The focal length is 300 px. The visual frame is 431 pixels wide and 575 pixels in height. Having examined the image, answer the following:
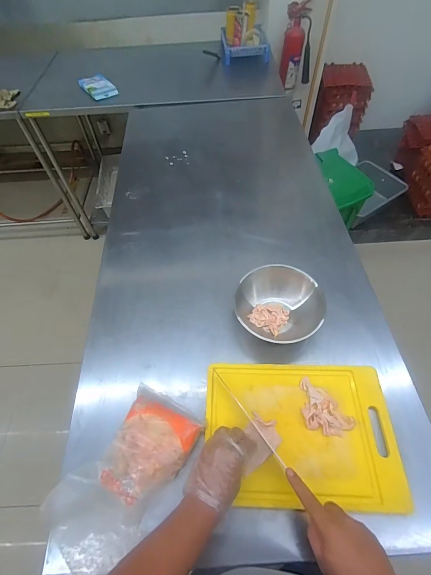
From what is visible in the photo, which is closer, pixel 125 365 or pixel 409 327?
pixel 125 365

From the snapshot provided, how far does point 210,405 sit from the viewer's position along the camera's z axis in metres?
0.598

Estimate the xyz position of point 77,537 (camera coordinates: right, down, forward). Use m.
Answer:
(-0.227, 0.411, 0.492)

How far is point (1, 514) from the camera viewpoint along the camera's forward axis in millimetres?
1432

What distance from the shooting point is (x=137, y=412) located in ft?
1.872

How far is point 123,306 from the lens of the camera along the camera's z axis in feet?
2.430

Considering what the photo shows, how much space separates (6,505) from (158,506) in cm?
144.9

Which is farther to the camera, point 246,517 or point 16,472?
point 16,472

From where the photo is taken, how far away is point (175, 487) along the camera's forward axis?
0.532m

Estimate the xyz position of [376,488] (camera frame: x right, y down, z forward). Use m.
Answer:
(0.273, 0.341, 0.514)

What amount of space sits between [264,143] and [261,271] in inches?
27.92

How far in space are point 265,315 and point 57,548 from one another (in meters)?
0.563

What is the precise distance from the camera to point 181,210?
3.128 feet

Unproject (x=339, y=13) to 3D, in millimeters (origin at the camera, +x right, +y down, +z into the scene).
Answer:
(806, -1785, 1953)

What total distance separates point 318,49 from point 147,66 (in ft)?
3.297

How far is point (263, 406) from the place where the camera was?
0.591 metres

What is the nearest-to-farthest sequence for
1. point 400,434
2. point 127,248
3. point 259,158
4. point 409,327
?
point 400,434 < point 127,248 < point 259,158 < point 409,327

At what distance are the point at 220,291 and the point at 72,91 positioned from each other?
1.490m

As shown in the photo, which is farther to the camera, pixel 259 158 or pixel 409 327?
pixel 409 327

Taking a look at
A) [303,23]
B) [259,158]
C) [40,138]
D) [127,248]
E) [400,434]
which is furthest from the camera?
[303,23]

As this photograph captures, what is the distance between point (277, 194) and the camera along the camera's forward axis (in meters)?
0.982

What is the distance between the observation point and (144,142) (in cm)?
117.3

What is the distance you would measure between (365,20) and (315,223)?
202.7 cm
